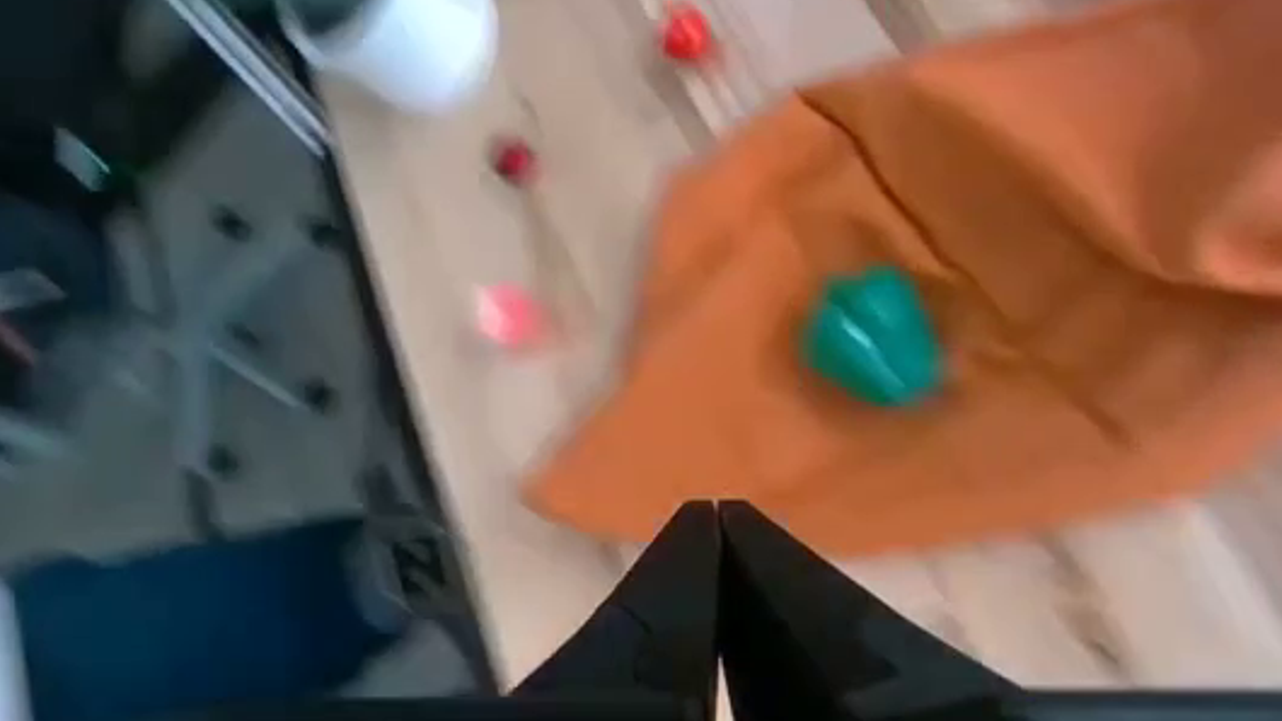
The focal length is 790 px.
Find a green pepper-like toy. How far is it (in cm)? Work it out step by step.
Position in the image: (872, 349)
Opposite edges: (848, 279), (890, 405)
Apparent size = √((890 - 848)² + (405 - 279)²) = 133 px
True size ≈ 5.0 cm
Distance from the camera = focal length × true size / apparent size = 790 × 5.0 / 133 = 29.7 cm
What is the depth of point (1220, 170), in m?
0.23
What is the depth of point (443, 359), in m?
0.45
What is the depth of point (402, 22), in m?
0.42
